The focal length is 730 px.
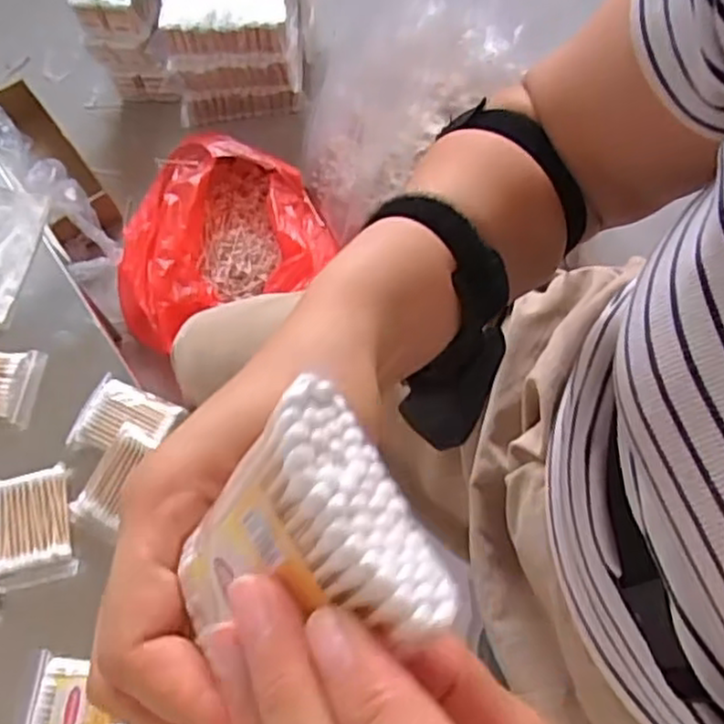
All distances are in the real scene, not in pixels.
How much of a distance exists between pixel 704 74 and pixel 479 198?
102mm

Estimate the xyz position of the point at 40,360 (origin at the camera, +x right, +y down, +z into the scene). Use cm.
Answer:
(-28.6, -0.4, 66.2)

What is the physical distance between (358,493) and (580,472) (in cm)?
27.4

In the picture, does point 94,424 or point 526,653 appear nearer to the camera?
point 526,653

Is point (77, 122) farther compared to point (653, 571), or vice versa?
point (77, 122)

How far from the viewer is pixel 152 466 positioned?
21.1 cm

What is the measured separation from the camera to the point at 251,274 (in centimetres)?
113.5

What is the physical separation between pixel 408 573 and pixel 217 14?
1141 mm

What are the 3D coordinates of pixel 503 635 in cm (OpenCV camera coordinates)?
(9.6, 18.2, 50.3)

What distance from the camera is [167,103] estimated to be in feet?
4.184

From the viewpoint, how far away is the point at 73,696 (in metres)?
0.548

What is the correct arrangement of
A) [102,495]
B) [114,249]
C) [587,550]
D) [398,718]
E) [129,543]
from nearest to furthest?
[398,718] → [129,543] → [587,550] → [102,495] → [114,249]

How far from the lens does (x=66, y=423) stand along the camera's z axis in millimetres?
649

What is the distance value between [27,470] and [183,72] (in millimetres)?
793

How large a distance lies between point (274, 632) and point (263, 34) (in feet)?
3.644

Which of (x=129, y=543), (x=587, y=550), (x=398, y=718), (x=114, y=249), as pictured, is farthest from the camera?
(x=114, y=249)

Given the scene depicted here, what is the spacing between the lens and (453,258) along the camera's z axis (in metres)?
0.301

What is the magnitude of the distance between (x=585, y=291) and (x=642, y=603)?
250mm

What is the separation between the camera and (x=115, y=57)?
1.215m

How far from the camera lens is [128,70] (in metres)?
1.243

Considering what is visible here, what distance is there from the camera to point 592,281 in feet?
1.749

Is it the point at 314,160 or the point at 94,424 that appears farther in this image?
the point at 314,160

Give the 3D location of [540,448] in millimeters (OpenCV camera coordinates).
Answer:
(114, 54, 468)
